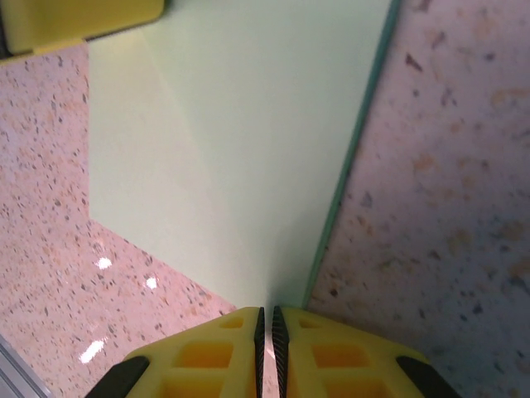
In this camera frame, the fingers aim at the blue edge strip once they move up.
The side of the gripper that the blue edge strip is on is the right.
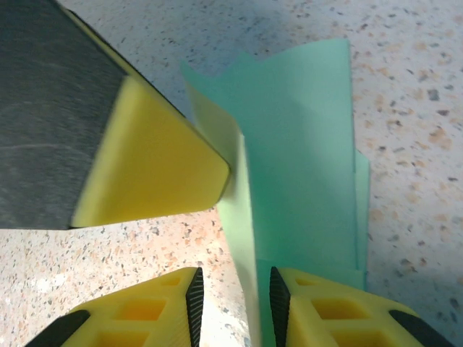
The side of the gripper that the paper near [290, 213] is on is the right.
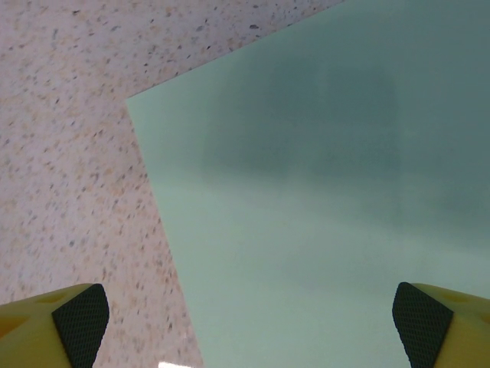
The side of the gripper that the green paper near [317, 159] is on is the right.
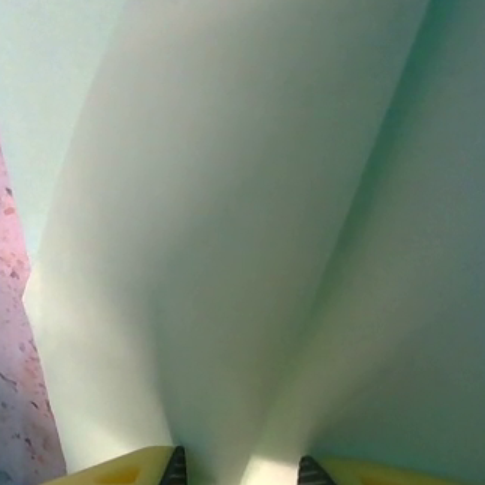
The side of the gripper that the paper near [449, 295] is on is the right.
